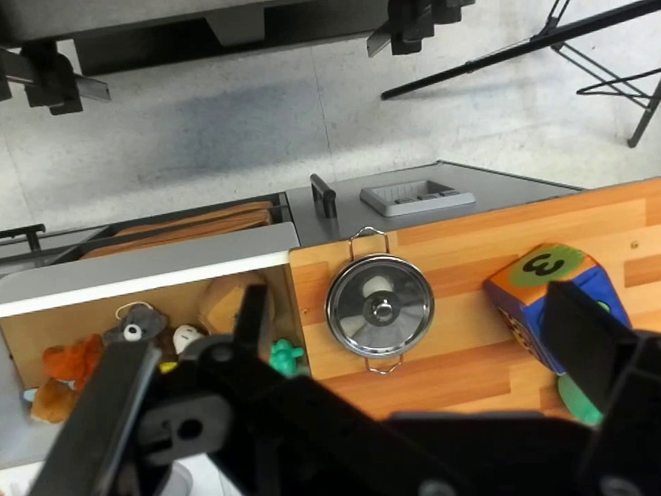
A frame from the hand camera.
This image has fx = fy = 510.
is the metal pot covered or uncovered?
it's covered, with its lid on.
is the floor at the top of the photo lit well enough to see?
yes, the floor is bright enough to see clearly.
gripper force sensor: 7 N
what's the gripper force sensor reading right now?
the gripper force sensor reads 7 N.
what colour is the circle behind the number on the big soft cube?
green
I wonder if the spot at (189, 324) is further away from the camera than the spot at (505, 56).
No
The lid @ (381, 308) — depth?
476 mm
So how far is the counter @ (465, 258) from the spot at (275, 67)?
671 mm
